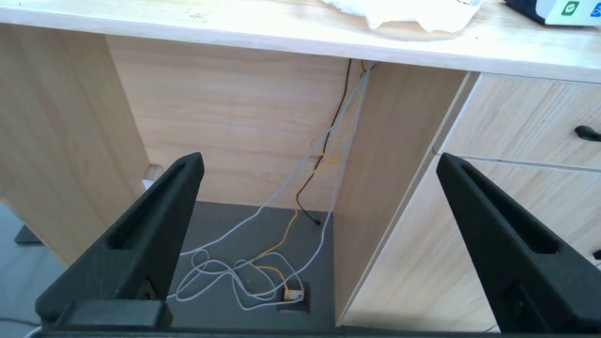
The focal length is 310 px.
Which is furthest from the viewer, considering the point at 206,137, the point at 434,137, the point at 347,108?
the point at 206,137

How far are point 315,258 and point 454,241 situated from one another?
2.182ft

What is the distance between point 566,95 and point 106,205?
1.068m

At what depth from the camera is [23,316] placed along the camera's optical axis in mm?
986

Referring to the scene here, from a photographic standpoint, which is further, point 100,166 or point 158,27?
point 100,166

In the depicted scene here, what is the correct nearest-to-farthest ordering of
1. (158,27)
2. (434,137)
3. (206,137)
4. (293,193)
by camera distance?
(158,27), (434,137), (206,137), (293,193)

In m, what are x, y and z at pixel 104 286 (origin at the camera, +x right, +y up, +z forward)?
(-0.045, -0.026, 0.070)

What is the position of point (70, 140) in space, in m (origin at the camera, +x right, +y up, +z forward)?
(-0.569, 0.083, 0.761)

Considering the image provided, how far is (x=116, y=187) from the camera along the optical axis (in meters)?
0.969

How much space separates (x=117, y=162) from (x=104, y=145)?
8.9 centimetres

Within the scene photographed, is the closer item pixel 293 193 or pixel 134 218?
pixel 134 218

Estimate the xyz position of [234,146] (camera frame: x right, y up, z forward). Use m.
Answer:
(-0.237, 0.095, 1.100)

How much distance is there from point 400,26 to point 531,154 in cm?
25.8

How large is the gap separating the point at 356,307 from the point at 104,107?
2.975 feet

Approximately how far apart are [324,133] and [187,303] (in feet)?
2.437

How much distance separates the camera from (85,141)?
2.672 ft

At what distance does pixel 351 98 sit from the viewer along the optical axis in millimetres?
911

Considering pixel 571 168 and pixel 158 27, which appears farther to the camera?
pixel 571 168

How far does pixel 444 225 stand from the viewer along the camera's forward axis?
560 millimetres

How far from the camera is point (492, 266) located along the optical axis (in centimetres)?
9.6

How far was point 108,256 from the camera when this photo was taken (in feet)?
0.253

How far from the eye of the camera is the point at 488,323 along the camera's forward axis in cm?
87.9

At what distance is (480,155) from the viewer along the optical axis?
43.7 centimetres
